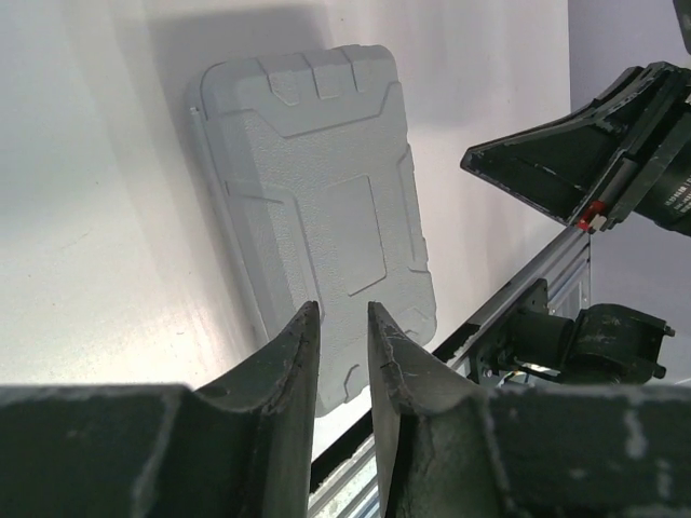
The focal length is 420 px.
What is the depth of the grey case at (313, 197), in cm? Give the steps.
Actual size ≈ 19.1 cm
Edge pixels: (288, 55), (349, 400)
Size in pixels = √((349 - 288)² + (400 - 55)²) = 350 px
Distance from the camera = focal length × actual size / size in pixels = 420 × 19.1 / 350 = 22.9 cm
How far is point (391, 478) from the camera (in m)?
0.07
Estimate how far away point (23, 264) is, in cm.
17.4
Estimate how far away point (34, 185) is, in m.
0.17
